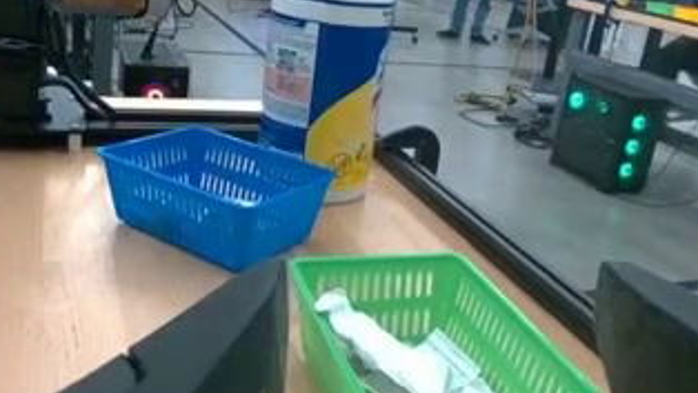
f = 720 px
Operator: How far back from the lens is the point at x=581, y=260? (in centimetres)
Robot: It's roughly 237.1 centimetres from the lens.
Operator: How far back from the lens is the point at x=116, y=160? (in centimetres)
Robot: It's roughly 55.1 centimetres from the lens.
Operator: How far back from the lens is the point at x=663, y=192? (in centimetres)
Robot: It's roughly 311.7 centimetres from the lens.
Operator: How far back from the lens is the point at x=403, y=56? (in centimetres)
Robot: It's roughly 435.3 centimetres from the lens.
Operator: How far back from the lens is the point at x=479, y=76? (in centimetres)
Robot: It's roughly 418.4 centimetres from the lens.
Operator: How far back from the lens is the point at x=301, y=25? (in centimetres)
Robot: It's roughly 61.6 centimetres from the lens.
